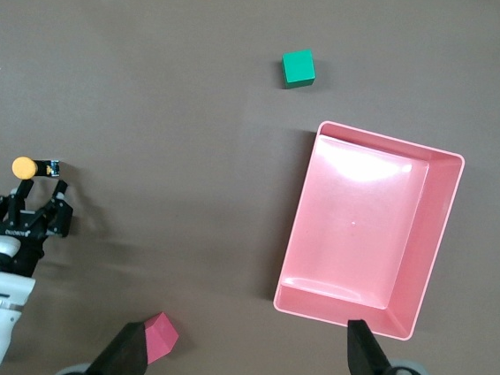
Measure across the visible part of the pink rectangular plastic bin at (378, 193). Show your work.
Physical size: about 24.9 cm
Edges: (297, 214), (437, 250)
Size in pixels = sqrt((437 - 297)^2 + (250 - 214)^2) = 145 px
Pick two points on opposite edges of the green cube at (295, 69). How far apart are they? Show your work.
Physical size: about 5.2 cm
Edges: (283, 71), (314, 66)
Size in pixels = sqrt((314 - 283)^2 + (71 - 66)^2) = 31 px
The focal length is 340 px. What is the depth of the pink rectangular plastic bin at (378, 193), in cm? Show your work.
Depth = focal length * physical size / size in pixels = 340 * 24.9 / 145 = 58.4 cm
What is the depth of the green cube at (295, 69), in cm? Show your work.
Depth = focal length * physical size / size in pixels = 340 * 5.2 / 31 = 57.0 cm
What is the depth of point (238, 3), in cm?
61.2
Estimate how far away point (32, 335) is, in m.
0.687
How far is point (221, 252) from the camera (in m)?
0.663
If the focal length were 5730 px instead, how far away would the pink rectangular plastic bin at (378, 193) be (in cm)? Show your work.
Depth = focal length * physical size / size in pixels = 5730 * 24.9 / 145 = 984.0 cm
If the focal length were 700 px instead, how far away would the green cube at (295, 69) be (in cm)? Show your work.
Depth = focal length * physical size / size in pixels = 700 * 5.2 / 31 = 117.4 cm
